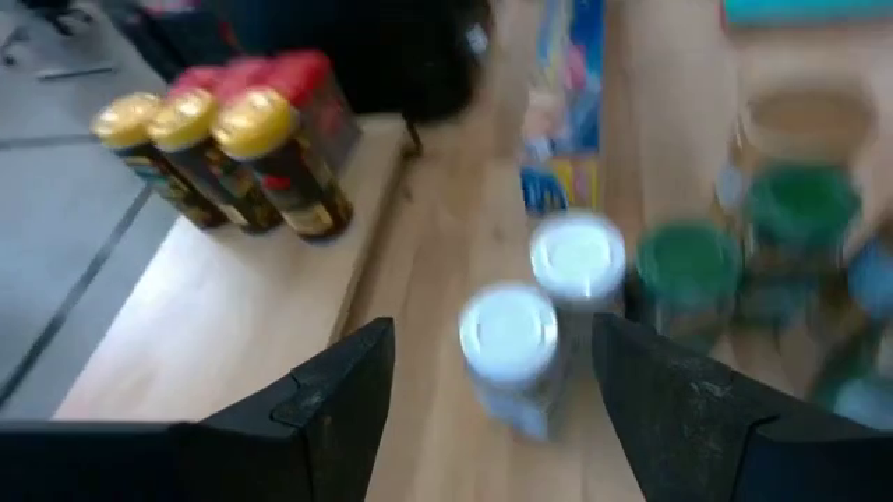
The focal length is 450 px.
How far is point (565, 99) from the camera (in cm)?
35.5
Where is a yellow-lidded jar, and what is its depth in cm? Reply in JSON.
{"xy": [258, 138], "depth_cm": 26.6}
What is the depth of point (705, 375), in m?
0.071
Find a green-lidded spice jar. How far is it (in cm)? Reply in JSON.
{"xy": [801, 204], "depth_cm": 20.8}
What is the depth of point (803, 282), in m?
0.225
